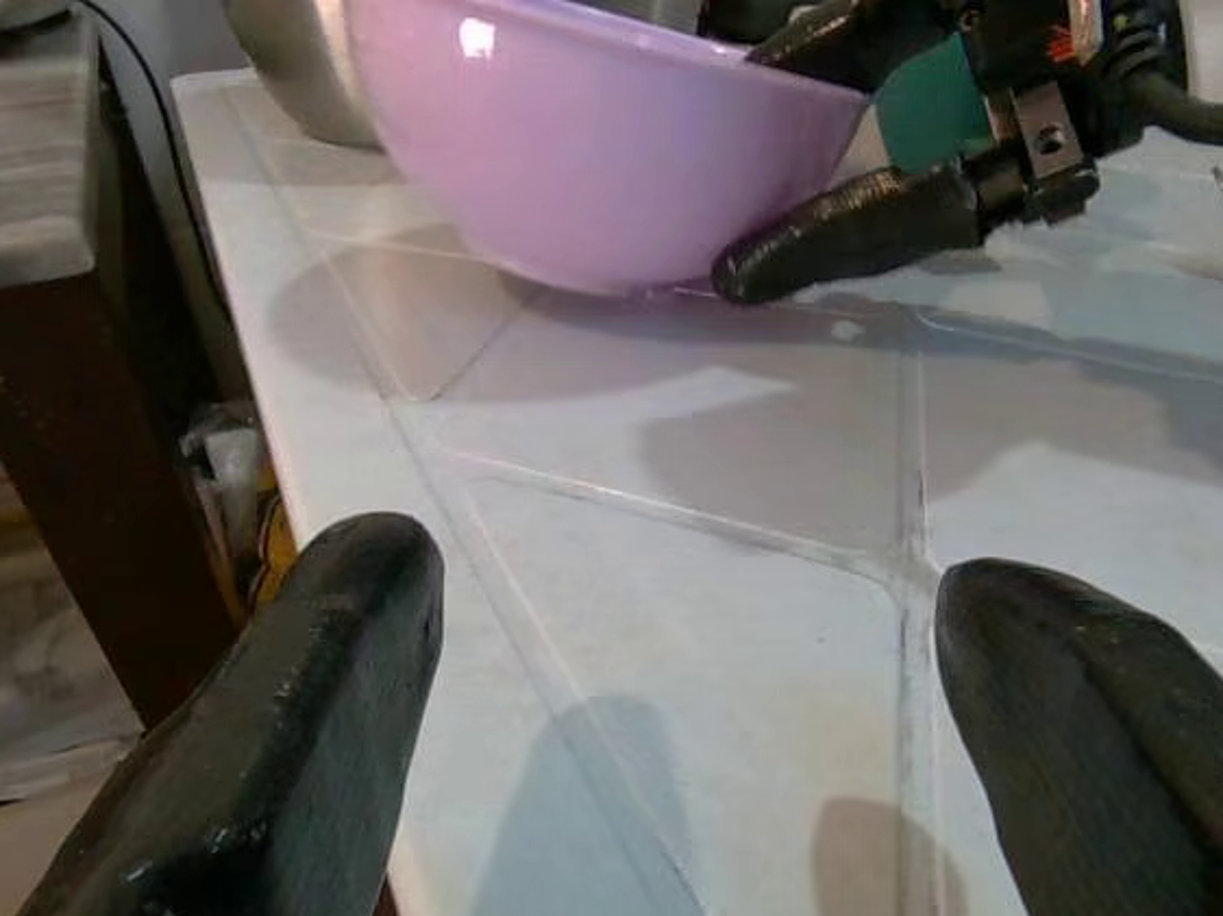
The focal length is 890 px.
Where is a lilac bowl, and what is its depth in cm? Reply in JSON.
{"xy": [595, 146], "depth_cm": 19.5}
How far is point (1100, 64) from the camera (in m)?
0.19
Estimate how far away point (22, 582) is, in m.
0.85
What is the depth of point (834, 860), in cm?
11.3
